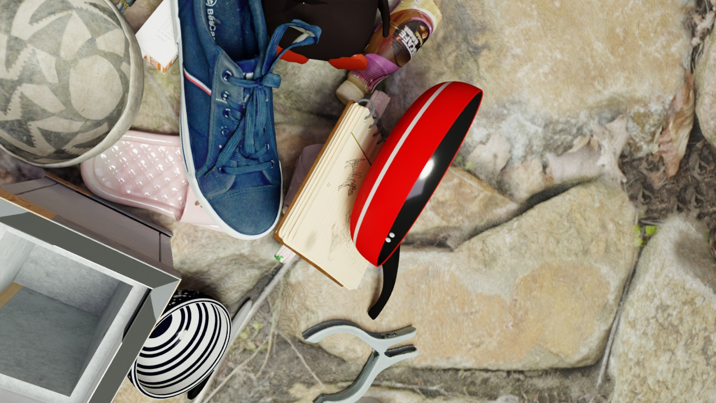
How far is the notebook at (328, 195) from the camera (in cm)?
58.5
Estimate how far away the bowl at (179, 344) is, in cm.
57.7
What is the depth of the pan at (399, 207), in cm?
58.8
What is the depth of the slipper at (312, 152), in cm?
61.1
